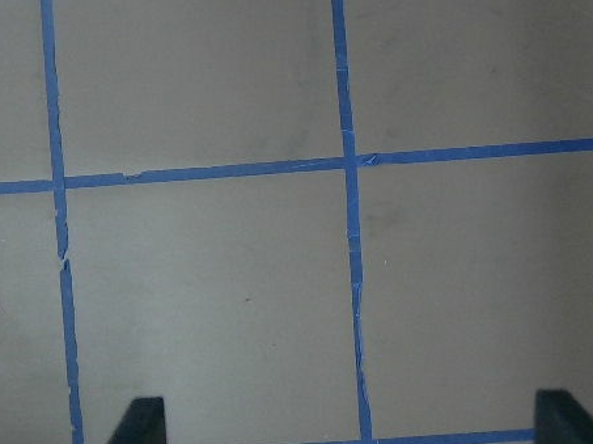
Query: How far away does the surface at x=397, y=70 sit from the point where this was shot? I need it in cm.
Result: 49.2 cm.
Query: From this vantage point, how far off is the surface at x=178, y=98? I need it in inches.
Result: 19.6 in.
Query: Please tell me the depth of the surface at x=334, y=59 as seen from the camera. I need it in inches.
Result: 19.4 in.
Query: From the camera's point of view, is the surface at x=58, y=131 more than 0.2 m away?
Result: Yes.
